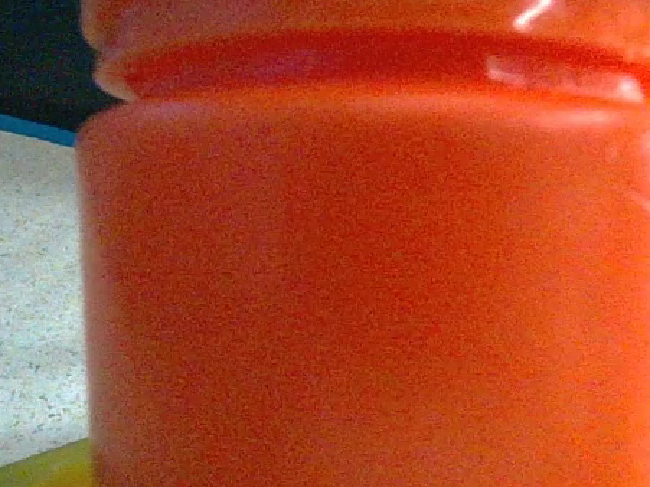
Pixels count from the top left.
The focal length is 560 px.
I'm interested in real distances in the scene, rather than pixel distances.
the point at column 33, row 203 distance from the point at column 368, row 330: 56.6 centimeters
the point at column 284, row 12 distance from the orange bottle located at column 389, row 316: 2.6 centimeters
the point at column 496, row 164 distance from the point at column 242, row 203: 2.0 centimeters
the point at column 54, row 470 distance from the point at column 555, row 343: 6.0 centimeters
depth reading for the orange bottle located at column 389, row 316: 4.4 centimeters
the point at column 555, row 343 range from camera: 4.5 centimeters
